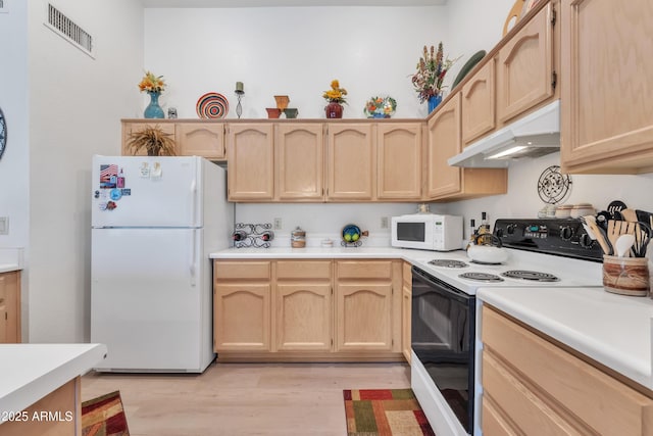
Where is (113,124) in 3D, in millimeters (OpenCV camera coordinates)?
(-1825, -805, 2510)

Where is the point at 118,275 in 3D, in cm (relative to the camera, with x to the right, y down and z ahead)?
(-149, 41, 209)

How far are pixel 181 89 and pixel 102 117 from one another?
2.57 feet

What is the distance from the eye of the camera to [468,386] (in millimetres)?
1162

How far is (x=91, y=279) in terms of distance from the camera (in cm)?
214

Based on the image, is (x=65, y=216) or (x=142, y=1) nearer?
(x=65, y=216)

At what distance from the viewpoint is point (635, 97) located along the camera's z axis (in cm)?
80

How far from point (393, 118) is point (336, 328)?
6.04 feet

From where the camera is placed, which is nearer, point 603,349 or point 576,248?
point 603,349

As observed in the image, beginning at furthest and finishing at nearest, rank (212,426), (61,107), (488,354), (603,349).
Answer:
(61,107) → (212,426) → (488,354) → (603,349)

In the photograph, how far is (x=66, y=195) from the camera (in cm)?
204

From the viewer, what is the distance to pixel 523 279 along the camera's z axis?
1277mm

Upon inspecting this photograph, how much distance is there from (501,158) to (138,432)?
255 cm

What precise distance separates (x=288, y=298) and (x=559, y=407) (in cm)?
181

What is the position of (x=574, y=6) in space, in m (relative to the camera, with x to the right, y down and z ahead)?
(0.86, -0.73, 1.01)

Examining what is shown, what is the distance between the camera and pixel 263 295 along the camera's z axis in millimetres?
2289

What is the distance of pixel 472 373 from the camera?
1.15m

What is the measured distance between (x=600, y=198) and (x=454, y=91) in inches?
43.3

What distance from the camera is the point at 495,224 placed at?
196cm

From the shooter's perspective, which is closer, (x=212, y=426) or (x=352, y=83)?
(x=212, y=426)

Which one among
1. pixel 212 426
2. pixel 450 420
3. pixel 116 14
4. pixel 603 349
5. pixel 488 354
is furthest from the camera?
pixel 116 14

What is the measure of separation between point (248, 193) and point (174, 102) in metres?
1.26

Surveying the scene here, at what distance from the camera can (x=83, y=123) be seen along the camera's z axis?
2182 mm
